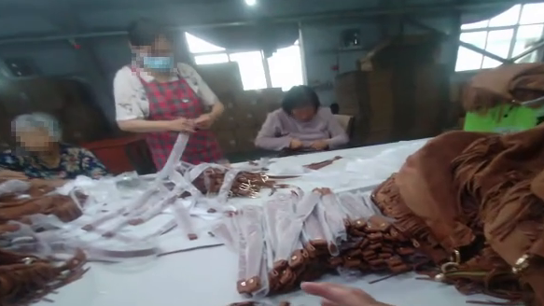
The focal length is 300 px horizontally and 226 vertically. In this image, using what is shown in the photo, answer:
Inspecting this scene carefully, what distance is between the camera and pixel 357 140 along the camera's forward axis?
5936mm

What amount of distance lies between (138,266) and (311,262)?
1.278 ft

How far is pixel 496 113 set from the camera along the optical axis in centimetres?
157.2

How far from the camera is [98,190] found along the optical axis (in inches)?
43.69

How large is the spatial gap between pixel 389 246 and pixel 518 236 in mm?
178

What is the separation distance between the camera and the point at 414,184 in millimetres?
513

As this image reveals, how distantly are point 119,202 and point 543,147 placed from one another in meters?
1.141

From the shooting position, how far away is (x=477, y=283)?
36.5 centimetres

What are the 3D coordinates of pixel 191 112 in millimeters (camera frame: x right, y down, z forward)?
(-436, -274, 1792)

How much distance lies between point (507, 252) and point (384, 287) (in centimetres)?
18.3

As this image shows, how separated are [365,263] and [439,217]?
155 millimetres

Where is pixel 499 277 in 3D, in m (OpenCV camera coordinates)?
(0.314, 0.220, 0.346)

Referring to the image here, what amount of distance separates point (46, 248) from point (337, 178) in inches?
35.12

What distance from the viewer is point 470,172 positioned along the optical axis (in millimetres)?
491

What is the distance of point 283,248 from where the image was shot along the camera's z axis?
0.452 meters

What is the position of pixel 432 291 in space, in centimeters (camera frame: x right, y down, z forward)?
(24.3, 26.9, 37.8)

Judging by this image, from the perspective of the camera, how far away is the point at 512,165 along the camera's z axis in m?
0.468

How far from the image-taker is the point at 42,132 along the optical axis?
1814 millimetres
